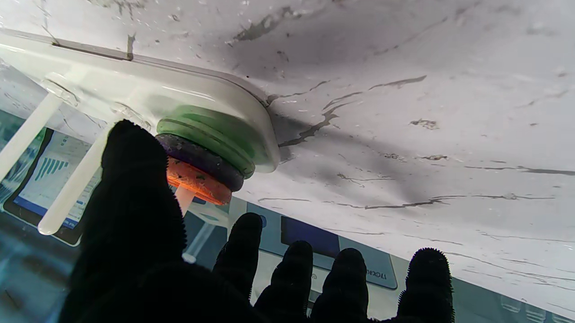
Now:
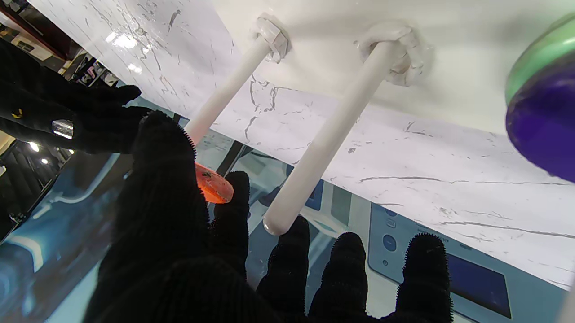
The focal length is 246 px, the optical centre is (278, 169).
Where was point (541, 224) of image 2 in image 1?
[281, 194]
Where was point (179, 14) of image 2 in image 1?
out of view
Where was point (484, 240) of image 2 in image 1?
[280, 208]
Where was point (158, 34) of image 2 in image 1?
out of view
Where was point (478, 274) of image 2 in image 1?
[321, 233]
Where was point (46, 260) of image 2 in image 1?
out of view
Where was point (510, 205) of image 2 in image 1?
[262, 184]
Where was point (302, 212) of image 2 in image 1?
[189, 208]
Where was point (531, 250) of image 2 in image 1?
[296, 210]
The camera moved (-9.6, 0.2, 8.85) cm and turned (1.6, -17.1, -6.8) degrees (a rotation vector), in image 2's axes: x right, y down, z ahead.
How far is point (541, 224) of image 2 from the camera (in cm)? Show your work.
In image 1: (281, 194)
Lens distortion: small
With the camera's turn undone = (281, 194) rotated by (-1.6, 17.1, 6.8) degrees = (353, 207)
Disparity in x = 353 - 541 = -188 px
Pixels from centre = 353 - 278 = 75 px
Depth = (focal length * move right - pixels from centre * move ahead) / disparity = (246 * (-9.6) - 75 * 8.85) / (-188) = (-2361.6 - 663.75) / (-188) = -3025.35 / (-188) = 16.1 cm
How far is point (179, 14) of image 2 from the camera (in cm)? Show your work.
In image 1: out of view, so can't triangulate
Depth ≈ 20.3 cm
